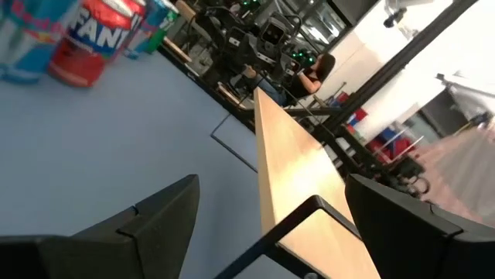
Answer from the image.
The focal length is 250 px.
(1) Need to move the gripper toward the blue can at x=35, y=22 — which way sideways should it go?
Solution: left
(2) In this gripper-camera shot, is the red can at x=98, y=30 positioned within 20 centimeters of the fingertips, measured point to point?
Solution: no
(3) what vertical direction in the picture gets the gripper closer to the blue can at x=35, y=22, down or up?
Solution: up
